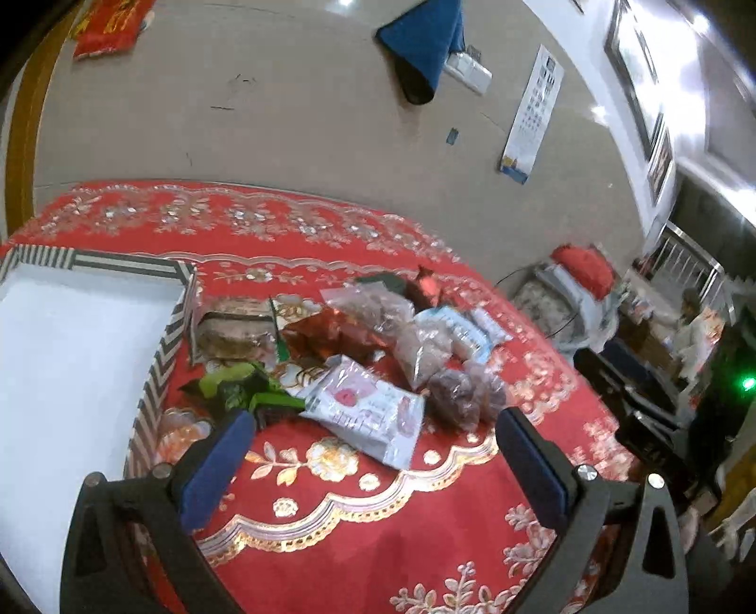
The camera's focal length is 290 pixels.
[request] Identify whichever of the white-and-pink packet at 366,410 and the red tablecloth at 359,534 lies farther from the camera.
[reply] the white-and-pink packet
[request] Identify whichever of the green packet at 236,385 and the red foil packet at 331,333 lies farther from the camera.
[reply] the red foil packet
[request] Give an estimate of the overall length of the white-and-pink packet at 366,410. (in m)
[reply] 0.075 meters
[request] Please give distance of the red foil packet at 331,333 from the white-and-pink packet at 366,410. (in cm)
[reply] 5.9 centimeters
